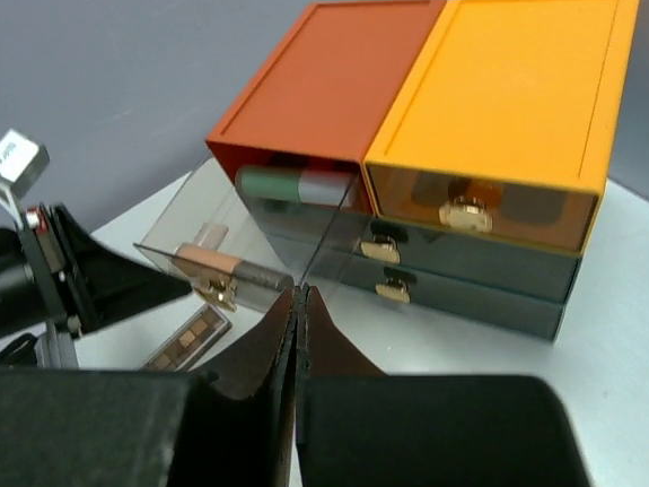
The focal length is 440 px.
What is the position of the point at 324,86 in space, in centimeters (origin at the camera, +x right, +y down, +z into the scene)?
(0.0, -14.8, 41.7)

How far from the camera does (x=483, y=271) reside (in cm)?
39.5

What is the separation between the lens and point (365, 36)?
1.470 ft

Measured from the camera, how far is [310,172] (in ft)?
1.309

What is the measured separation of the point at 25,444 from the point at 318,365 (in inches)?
2.18

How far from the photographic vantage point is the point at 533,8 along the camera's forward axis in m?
0.399

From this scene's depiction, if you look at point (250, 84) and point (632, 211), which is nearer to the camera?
point (250, 84)

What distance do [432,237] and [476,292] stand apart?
0.086m

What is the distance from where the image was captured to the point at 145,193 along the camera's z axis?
0.806 m

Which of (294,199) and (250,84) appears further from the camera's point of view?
(250,84)

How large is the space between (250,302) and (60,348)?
0.437m

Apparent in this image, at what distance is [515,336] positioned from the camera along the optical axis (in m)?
0.464

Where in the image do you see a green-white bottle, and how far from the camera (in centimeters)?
(292, 184), 40.5 centimeters

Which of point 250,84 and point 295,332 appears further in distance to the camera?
point 250,84

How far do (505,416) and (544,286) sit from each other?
38.4 centimetres

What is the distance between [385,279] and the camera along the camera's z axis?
0.491m

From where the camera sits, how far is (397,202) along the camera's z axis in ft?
1.201

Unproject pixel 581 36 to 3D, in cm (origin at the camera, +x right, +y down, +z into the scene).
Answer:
(20.9, -16.7, 35.7)
